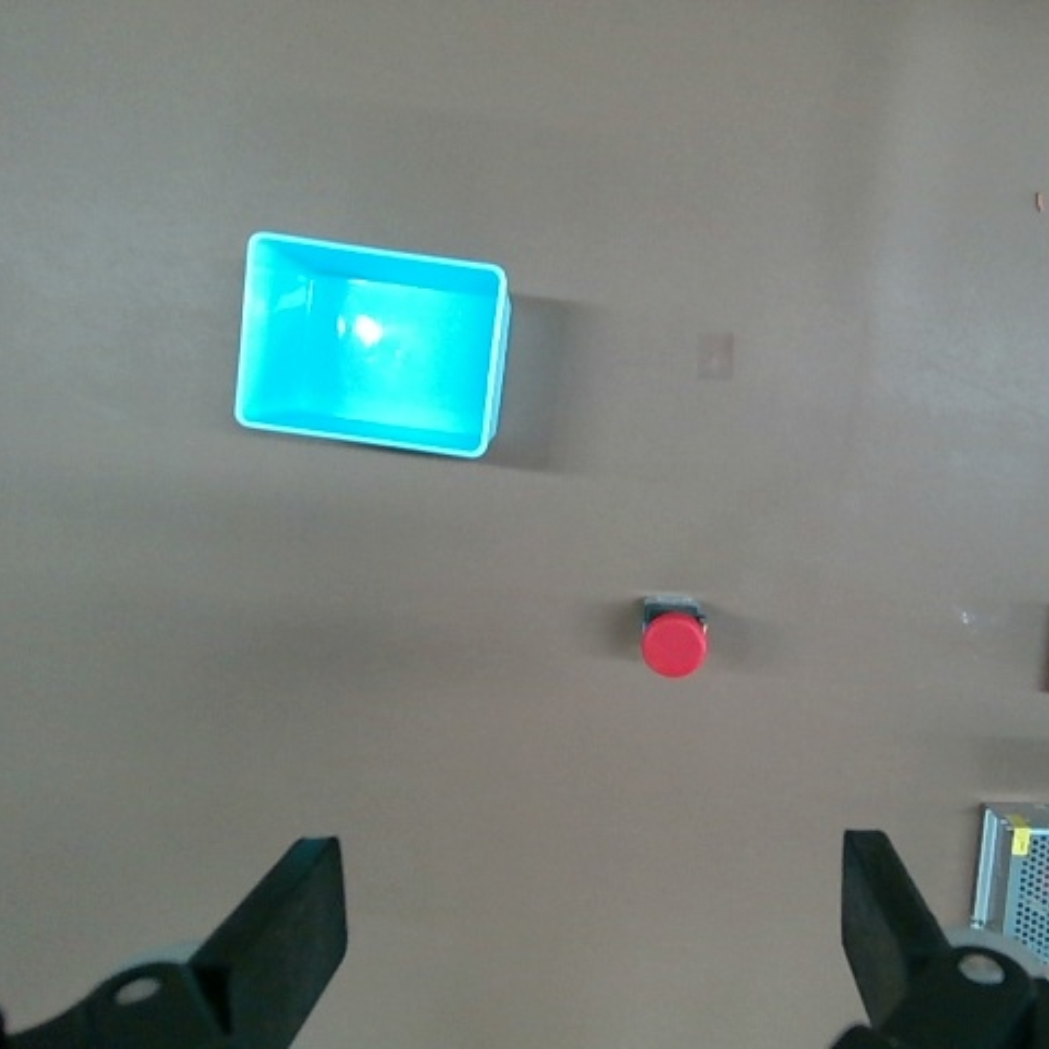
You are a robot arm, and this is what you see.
[request] Planning a pinch grasp on the red button: how wide is it?
[a] 11.9 centimetres
[b] 6.8 centimetres
[c] 2.2 centimetres
[d] 3.9 centimetres
[reply] d
